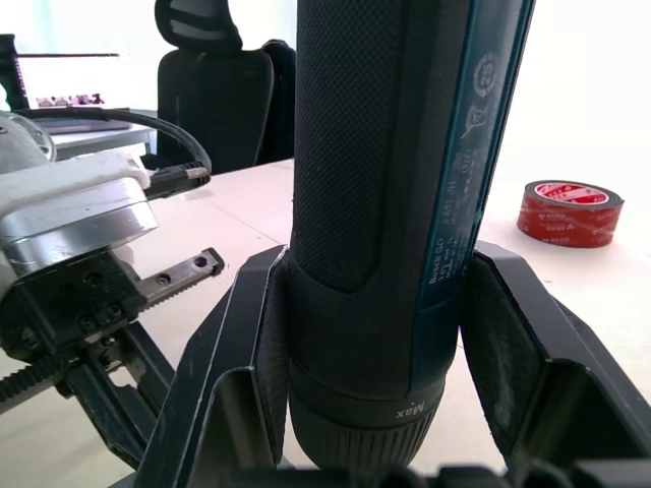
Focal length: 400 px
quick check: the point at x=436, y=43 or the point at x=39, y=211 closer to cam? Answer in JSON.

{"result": "point at x=436, y=43"}

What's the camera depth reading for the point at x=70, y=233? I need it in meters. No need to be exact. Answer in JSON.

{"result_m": 0.10}

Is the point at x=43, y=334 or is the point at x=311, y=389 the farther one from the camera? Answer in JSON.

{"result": "point at x=43, y=334"}

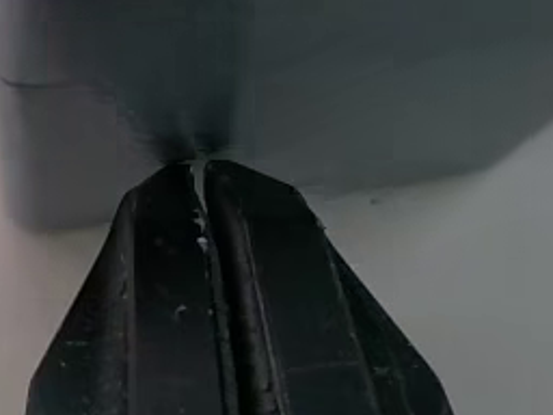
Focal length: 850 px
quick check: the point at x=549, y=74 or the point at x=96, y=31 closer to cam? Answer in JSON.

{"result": "point at x=96, y=31"}

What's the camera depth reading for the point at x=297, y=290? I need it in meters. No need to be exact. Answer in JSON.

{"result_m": 0.07}

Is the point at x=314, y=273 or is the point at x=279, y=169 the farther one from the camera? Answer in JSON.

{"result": "point at x=279, y=169"}

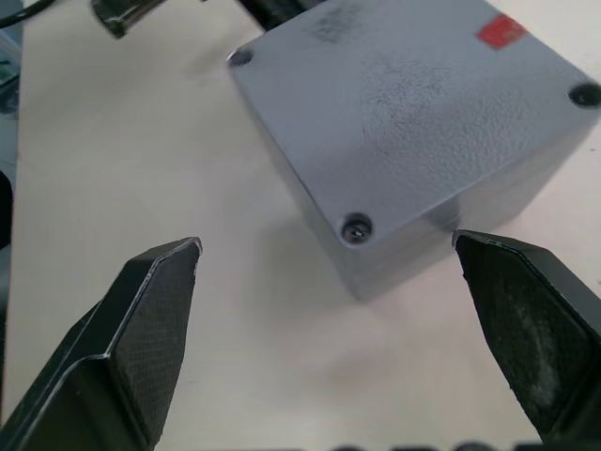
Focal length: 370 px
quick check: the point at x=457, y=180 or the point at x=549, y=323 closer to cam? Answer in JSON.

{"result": "point at x=549, y=323"}

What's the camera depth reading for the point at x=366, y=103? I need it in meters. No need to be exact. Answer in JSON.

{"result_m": 0.10}

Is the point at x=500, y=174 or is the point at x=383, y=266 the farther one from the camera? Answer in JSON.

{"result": "point at x=383, y=266"}

